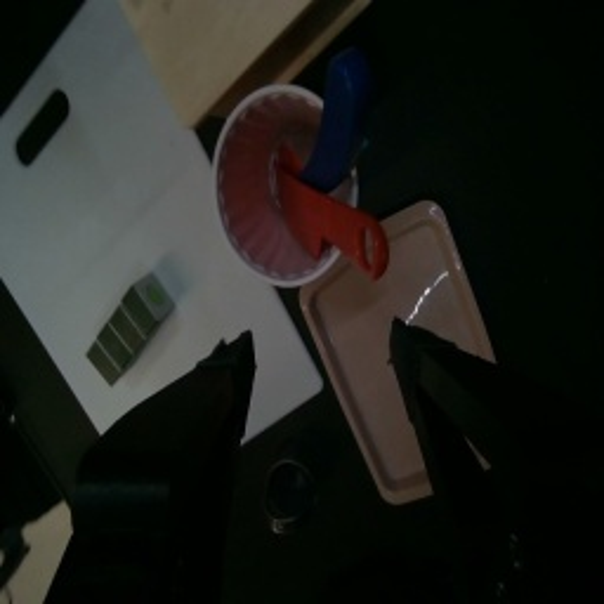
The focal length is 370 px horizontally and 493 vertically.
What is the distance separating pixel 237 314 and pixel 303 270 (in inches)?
5.70

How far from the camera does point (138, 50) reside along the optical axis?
1.154 ft

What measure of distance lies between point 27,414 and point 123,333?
220mm

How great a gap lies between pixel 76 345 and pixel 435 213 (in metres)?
0.414

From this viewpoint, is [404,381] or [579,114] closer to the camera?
[404,381]

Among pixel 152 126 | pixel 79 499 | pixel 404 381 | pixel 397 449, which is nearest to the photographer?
pixel 79 499

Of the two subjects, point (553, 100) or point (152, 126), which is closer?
point (553, 100)

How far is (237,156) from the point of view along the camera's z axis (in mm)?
273

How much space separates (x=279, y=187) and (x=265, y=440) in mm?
220

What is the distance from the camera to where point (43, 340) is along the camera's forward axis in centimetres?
44.1

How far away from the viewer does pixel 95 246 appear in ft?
1.322

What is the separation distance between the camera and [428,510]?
413 millimetres

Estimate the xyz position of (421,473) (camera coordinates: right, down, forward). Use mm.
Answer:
(128, 140, 402)

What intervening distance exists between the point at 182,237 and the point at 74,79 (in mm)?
158

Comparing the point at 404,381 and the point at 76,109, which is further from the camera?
the point at 76,109

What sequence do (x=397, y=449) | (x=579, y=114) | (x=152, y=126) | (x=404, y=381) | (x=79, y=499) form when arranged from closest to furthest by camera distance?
(x=79, y=499), (x=404, y=381), (x=579, y=114), (x=152, y=126), (x=397, y=449)

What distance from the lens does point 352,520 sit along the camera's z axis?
43.1 cm

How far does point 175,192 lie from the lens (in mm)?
376

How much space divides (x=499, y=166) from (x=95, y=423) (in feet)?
1.626

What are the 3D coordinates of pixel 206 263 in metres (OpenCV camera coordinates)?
(-0.103, -0.031, 0.388)

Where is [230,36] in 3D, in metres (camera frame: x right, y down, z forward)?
(-0.047, -0.125, 0.229)

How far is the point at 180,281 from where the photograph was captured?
39.6cm

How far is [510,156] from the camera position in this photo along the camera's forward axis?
1.059 ft
